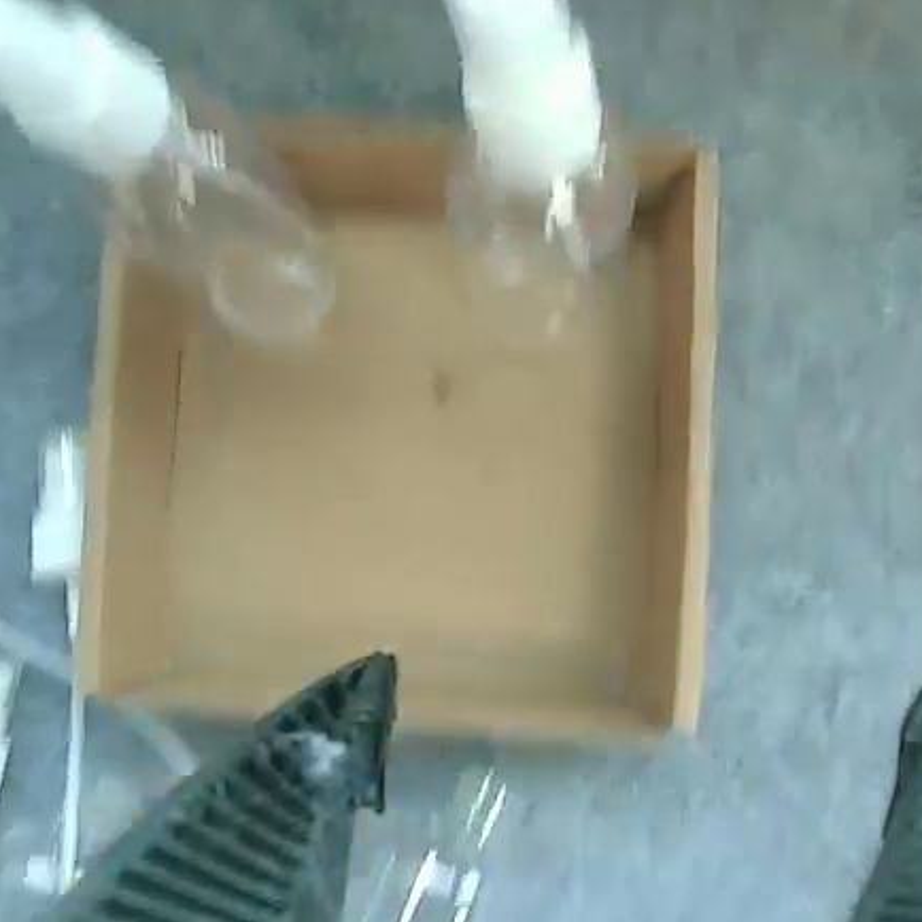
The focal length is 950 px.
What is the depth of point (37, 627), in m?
0.28
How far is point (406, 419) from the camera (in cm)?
27.6
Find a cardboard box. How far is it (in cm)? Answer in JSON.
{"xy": [432, 493], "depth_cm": 27.5}
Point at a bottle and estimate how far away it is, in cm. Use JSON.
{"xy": [205, 205], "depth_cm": 20.5}
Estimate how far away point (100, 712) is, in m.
0.28
